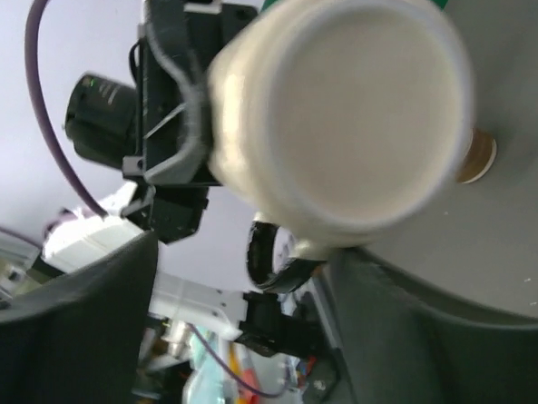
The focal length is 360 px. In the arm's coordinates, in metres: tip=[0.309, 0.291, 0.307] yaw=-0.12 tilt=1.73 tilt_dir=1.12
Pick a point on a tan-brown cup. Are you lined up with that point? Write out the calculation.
Tan-brown cup: at (481, 154)
Going straight down, the gripper lands: right of the image
Error right in the image ≈ 0.056 m, after correcting for the viewing angle (in raw pixels, the point is left of the landing spot)
Error up in the image ≈ 0.239 m
Image right, in the arm's axes = (cos(yaw), sin(yaw)) = (cos(-0.12), sin(-0.12)) = (0.993, -0.120)
Image up, in the arm's axes = (-sin(yaw), cos(yaw)) = (0.120, 0.993)
Move = error right × image right + error up × image up = 0.056 × (0.993, -0.120) + 0.239 × (0.120, 0.993) = (0.084, 0.231) m
New position = tip + move = (0.309, 0.291) + (0.084, 0.231) = (0.393, 0.522) m
Distance to move = √(0.084² + 0.231²) = 0.246 m
Lined up (within 0.02 m)? 0.246 ≥ 0.02, so no
